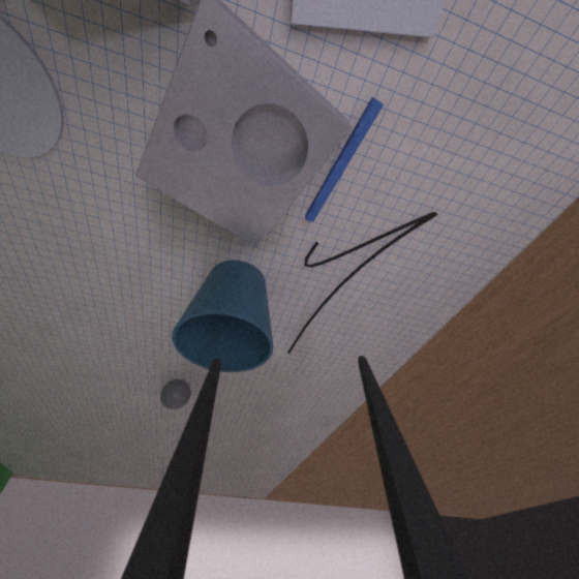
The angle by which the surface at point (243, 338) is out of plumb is 9°.
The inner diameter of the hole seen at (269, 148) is 5.3 cm.
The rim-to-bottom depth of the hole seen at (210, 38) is 1.0 cm.
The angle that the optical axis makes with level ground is 47°.
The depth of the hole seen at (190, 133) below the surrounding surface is 1.2 cm.
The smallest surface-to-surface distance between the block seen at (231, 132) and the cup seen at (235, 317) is 3.7 cm.
